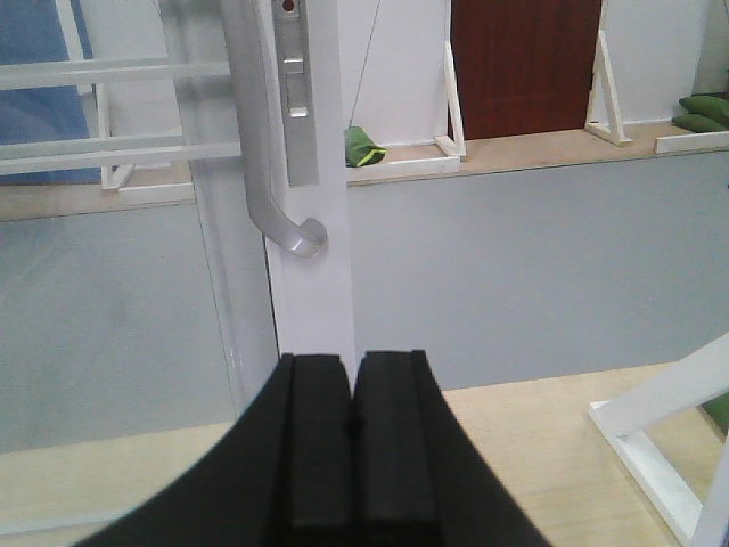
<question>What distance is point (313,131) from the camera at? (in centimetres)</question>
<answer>47.0 centimetres</answer>
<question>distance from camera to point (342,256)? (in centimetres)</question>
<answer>53.2 centimetres</answer>
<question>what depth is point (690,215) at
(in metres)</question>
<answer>2.318 metres</answer>
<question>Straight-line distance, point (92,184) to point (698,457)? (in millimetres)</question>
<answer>1298 millimetres</answer>
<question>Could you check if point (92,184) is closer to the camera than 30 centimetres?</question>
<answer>No</answer>
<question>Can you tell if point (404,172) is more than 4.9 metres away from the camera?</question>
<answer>No</answer>
